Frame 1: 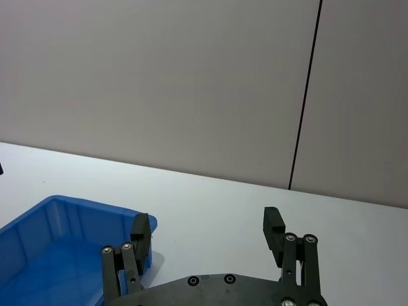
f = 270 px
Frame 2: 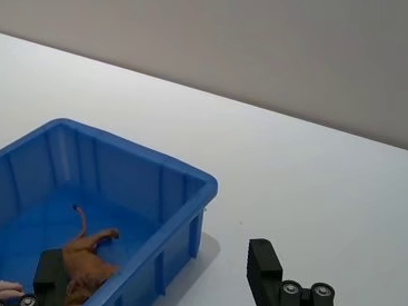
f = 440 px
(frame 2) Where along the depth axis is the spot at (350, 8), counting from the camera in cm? Around 49.3cm.
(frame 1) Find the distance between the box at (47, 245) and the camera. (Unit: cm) Around 39.3cm.
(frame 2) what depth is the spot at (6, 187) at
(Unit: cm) Around 36.5cm.
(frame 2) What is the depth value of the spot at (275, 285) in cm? Around 15.9cm.
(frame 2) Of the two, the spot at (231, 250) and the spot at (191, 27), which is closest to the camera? The spot at (231, 250).
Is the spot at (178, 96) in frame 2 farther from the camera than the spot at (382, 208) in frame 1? Yes.
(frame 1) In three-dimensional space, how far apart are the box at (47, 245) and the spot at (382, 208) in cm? Around 56.8cm.
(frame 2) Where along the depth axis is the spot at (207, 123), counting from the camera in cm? Around 55.5cm.
